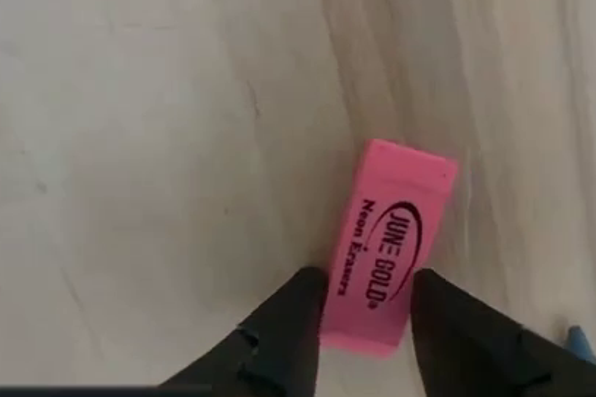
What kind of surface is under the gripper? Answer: It is a pale surface with a wood-grain look.
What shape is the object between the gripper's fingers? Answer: A rectangular block
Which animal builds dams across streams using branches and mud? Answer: A beaver
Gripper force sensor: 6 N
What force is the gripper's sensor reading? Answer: 6 N
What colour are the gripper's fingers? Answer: The gripper's fingers are black.
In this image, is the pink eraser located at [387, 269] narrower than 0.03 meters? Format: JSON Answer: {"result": true}
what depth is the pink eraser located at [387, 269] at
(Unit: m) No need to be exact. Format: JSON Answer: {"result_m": 0.09}
